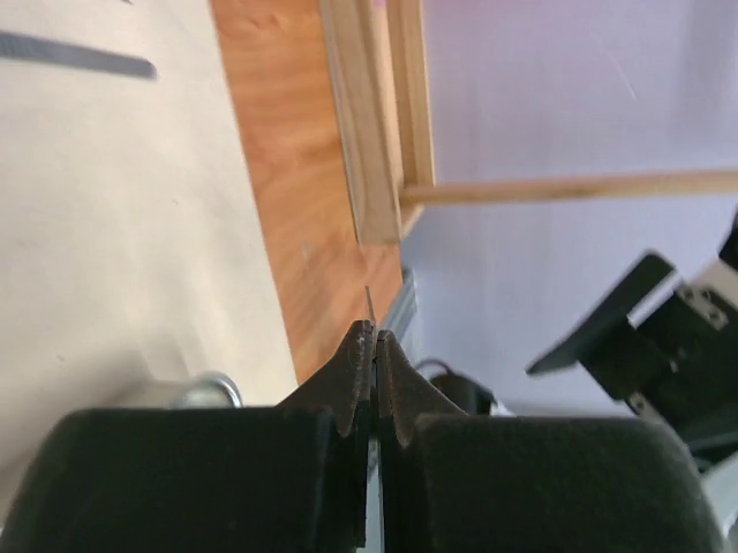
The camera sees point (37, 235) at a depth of 18 centimeters.
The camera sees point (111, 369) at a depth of 22 centimeters.
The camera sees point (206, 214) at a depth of 28 centimeters.
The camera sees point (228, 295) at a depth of 30 centimeters.
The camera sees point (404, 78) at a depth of 65 centimeters.
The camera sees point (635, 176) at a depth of 53 centimeters.
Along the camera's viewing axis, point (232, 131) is 30 centimeters out.
